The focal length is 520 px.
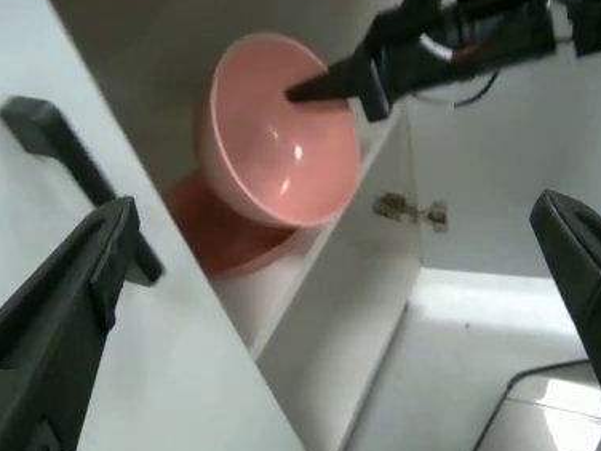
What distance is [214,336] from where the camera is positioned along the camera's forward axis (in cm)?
31.5

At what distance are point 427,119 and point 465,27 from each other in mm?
274

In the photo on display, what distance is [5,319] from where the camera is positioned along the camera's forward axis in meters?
0.09

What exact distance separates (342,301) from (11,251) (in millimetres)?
615

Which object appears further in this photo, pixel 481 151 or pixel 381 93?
pixel 481 151

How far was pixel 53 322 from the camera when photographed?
3.46 inches

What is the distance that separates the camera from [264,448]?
392mm

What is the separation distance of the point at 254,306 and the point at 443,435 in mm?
433

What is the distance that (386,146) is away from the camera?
0.65 meters

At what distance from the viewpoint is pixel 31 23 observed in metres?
0.19

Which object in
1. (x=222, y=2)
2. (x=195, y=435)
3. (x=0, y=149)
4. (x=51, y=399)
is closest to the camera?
(x=51, y=399)

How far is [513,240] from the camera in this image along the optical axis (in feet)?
2.24

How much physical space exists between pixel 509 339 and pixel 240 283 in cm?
53.5

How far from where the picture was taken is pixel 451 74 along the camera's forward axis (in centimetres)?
35.0

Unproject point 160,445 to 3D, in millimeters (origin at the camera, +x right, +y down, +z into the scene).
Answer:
(-77, 121, 285)

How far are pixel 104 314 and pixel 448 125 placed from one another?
0.56 metres

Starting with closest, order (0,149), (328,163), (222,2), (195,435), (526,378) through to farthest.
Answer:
1. (0,149)
2. (195,435)
3. (328,163)
4. (222,2)
5. (526,378)

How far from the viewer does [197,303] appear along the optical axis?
0.29m

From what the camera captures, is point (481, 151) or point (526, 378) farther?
point (526, 378)

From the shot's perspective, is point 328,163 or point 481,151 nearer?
point 328,163

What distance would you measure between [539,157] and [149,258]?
495 mm

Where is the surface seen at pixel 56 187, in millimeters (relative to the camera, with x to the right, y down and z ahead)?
(-96, -15, 209)

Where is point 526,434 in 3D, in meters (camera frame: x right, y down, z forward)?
(0.313, 0.289, 0.711)
